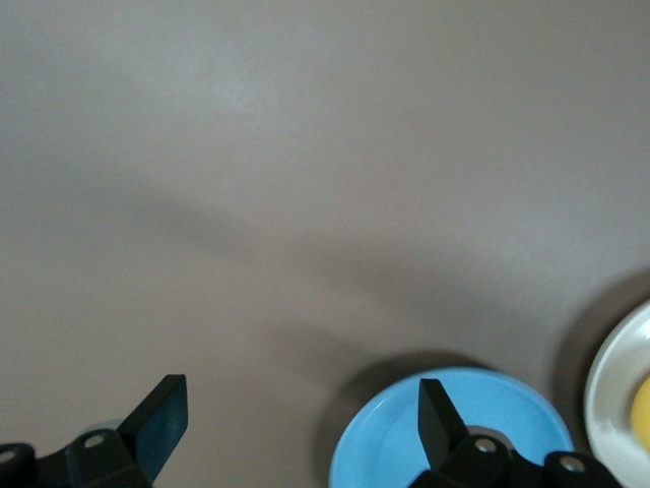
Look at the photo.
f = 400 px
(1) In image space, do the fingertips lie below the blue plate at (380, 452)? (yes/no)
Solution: no
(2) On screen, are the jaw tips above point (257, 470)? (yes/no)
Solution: yes
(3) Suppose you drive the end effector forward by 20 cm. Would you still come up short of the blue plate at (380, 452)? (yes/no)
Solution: no
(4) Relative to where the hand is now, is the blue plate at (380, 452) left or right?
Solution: right
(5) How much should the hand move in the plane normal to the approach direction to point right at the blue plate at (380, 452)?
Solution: right 5.5 cm / down 12.7 cm
